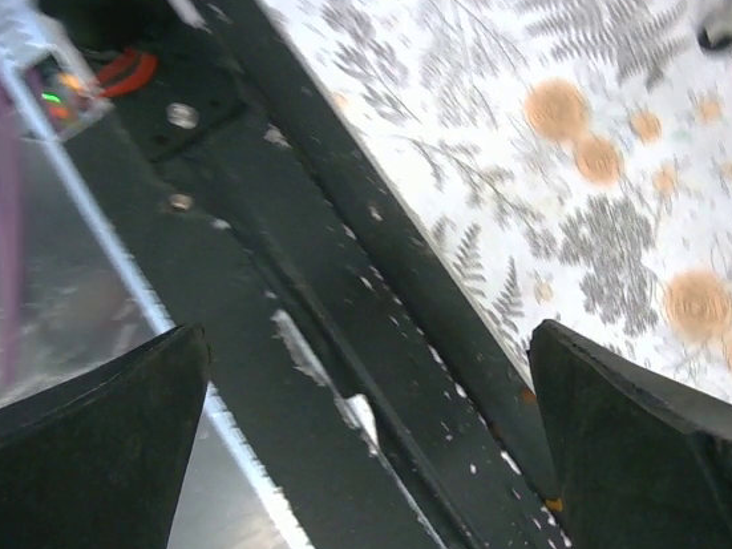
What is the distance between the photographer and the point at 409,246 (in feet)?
1.18

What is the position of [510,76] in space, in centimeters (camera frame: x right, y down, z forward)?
(9.3, -12.7, 36.5)

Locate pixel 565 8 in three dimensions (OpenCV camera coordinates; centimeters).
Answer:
(13.1, -17.5, 37.2)

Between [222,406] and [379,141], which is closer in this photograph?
[222,406]

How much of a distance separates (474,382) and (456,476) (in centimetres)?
5.5

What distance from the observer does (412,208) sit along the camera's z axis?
1.147 feet

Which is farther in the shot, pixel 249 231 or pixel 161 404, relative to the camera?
pixel 249 231

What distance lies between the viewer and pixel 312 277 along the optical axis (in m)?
0.34

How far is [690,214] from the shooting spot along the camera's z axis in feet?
1.14

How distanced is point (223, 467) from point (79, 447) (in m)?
0.26

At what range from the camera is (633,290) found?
0.34m

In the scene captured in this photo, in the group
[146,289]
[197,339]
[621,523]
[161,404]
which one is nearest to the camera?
[621,523]

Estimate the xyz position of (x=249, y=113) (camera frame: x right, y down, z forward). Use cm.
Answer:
(-7.4, -10.2, 36.3)

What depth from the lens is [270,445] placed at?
327 millimetres

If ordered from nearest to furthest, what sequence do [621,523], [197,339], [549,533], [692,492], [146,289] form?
1. [692,492]
2. [621,523]
3. [197,339]
4. [549,533]
5. [146,289]

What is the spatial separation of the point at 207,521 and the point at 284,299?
0.13 metres

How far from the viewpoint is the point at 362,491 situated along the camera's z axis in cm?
32.1

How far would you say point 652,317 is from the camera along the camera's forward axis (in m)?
0.34

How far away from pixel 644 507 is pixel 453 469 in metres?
0.25

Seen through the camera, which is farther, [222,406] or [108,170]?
[108,170]

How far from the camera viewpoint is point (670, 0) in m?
0.37

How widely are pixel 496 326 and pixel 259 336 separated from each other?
0.14 metres

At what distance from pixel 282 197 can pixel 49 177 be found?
14.8 centimetres
